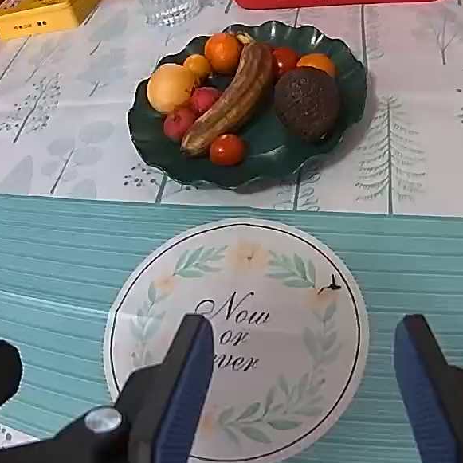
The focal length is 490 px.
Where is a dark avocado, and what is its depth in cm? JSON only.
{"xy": [308, 102], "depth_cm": 42.0}
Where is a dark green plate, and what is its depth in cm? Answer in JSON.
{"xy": [276, 152], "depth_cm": 44.9}
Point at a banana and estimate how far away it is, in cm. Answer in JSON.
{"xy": [237, 102], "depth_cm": 45.1}
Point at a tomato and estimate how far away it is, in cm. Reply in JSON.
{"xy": [228, 149], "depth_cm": 43.5}
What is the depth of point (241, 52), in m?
0.489
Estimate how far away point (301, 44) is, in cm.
53.1
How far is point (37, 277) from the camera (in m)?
0.399
